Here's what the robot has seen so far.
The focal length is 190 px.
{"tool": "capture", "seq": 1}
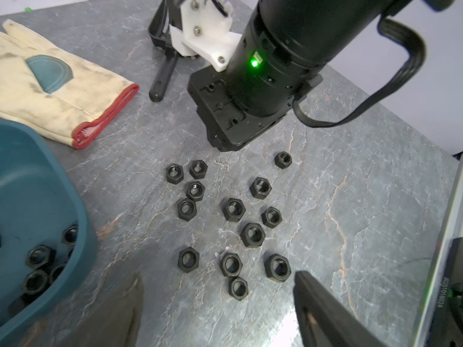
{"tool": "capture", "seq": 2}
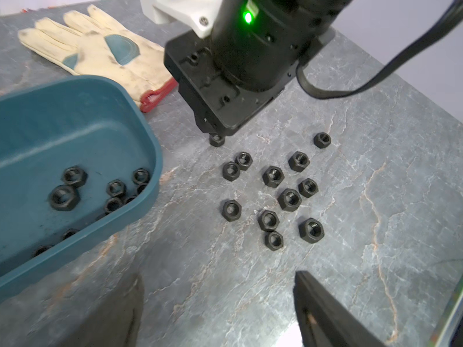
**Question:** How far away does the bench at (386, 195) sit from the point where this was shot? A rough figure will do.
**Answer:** I'd estimate 12 in.

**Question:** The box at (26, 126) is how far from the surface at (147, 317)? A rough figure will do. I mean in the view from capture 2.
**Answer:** 9 in

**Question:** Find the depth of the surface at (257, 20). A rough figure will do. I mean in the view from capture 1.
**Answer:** Roughly 4 in from the viewpoint.

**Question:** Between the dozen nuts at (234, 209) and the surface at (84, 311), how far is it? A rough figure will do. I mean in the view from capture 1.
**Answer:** About 7 in, straight-line.

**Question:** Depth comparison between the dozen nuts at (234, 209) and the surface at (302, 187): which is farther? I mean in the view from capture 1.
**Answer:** The surface at (302, 187) is the more distant one.

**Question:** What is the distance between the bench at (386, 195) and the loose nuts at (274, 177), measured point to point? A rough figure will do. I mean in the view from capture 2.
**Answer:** Around 7 in, point to point.

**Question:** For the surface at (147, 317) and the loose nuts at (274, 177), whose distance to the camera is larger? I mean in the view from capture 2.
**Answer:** The loose nuts at (274, 177) is the farther one.

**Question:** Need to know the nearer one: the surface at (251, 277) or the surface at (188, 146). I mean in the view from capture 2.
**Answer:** Pretty sure it's the surface at (251, 277).

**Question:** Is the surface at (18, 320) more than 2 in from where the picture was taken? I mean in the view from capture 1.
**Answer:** Yes.

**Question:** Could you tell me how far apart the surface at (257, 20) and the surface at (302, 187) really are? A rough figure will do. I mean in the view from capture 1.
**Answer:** Best guess: 9 in.

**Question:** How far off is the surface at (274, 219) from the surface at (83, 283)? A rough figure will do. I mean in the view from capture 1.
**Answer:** About 8 in.

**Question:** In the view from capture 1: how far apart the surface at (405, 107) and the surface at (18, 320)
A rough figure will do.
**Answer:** approx 23 in

